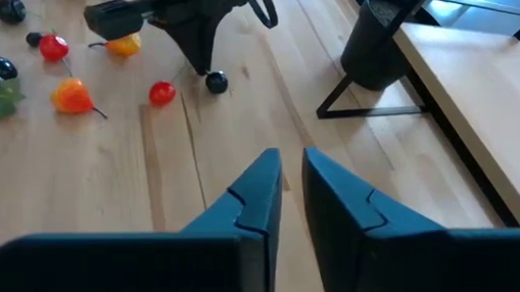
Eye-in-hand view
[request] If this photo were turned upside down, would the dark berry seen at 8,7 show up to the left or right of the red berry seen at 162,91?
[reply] Right.
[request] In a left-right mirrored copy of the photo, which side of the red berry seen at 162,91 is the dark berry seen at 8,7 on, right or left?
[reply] Right.
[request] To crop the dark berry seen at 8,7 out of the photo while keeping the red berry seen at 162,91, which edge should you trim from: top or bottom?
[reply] Top.
